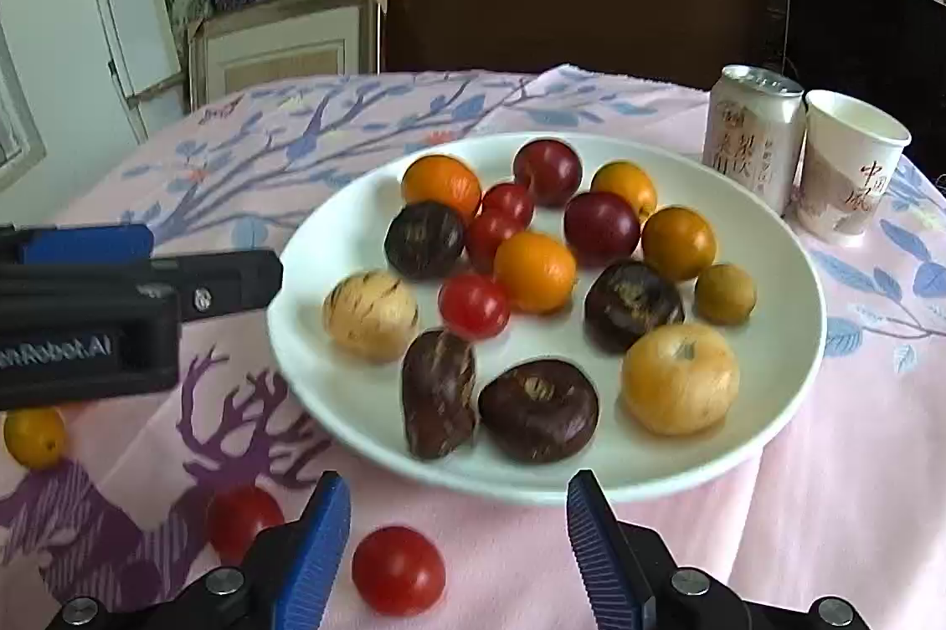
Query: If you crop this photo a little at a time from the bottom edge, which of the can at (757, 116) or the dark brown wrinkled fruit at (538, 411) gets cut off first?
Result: the dark brown wrinkled fruit
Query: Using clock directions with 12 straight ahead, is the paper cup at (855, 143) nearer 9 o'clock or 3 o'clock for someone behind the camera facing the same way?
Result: 3 o'clock
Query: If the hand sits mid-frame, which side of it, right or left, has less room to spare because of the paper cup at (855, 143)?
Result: right
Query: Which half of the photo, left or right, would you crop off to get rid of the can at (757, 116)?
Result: right
